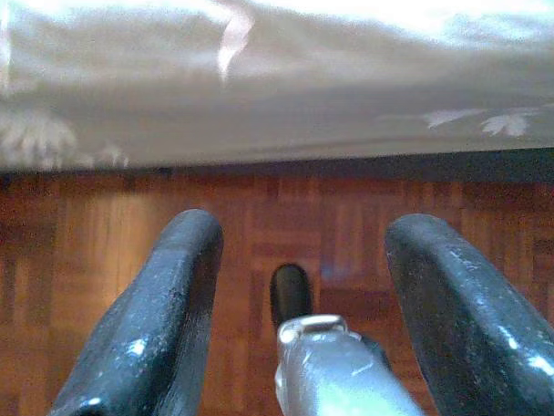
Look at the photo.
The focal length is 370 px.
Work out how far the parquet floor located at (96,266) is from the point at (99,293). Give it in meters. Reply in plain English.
Taking depth into account, the parquet floor located at (96,266) and the point at (99,293) are 0.050 m apart.

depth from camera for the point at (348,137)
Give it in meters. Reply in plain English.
Looking through the camera, the point at (348,137) is about 0.385 m away.

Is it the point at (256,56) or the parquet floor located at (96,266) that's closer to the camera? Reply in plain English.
Out of the point at (256,56) and the parquet floor located at (96,266), closest to the camera is the point at (256,56).

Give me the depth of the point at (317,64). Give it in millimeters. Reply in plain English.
The range from the camera to the point at (317,64) is 284 mm.

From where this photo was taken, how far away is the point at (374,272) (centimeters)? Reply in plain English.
The point at (374,272) lies at roughly 66.5 cm from the camera.

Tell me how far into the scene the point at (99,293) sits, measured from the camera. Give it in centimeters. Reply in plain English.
The camera is separated from the point at (99,293) by 68.7 cm.

